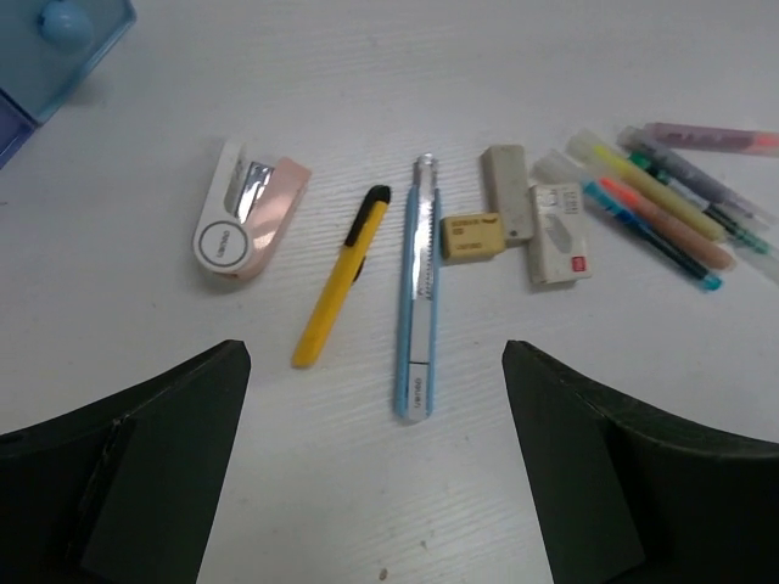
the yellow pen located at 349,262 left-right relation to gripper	left
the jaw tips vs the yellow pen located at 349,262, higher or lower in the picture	lower
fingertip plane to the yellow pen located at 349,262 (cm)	8
